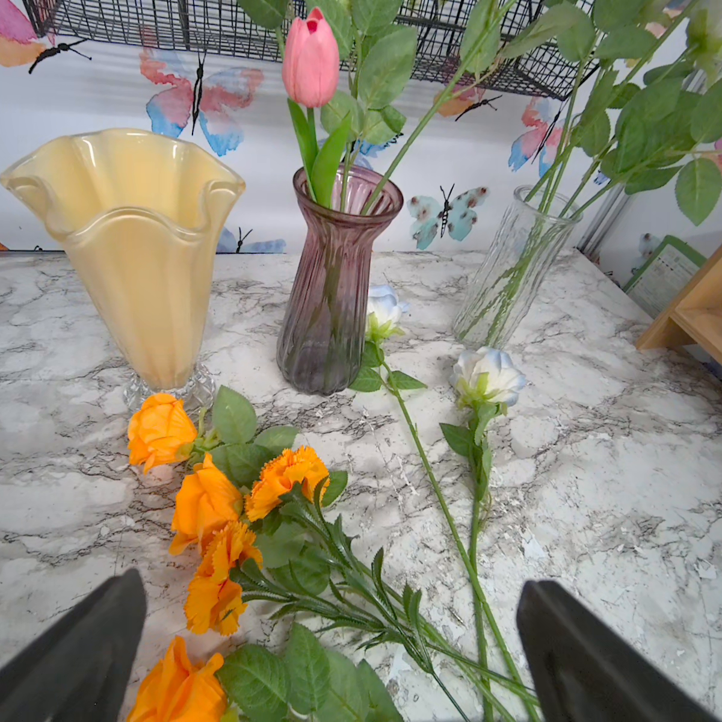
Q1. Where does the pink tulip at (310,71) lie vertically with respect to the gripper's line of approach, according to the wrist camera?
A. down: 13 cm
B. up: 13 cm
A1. B. up: 13 cm

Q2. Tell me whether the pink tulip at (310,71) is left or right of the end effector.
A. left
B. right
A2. A. left

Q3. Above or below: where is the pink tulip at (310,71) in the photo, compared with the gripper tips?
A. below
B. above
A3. B. above

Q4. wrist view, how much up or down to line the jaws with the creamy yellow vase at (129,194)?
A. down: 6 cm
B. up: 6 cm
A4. B. up: 6 cm

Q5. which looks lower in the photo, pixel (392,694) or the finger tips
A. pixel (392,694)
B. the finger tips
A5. A. pixel (392,694)

